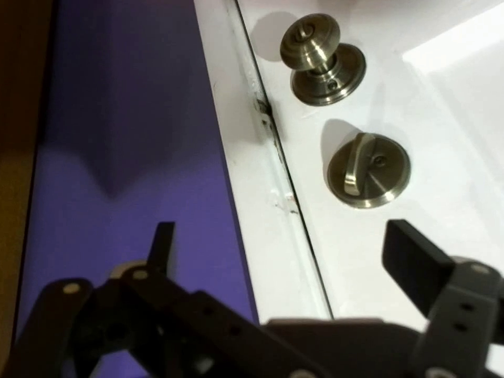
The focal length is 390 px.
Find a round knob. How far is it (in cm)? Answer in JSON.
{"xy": [309, 43], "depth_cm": 32.0}
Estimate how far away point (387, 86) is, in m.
0.332
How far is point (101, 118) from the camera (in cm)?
55.7
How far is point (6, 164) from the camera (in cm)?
54.2
